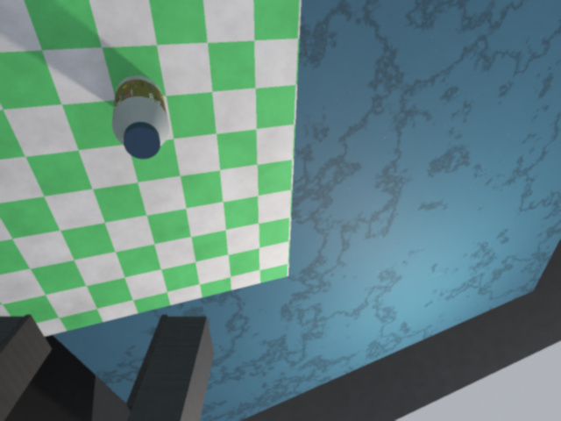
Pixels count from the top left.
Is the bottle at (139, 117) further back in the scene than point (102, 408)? No.
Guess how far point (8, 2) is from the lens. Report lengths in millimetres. 309 mm.
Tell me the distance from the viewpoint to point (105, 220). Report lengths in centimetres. 46.4 cm.
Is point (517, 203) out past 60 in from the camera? No.
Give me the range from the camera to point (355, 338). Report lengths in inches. 35.2 in.
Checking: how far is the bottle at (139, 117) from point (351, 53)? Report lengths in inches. 11.3 in.
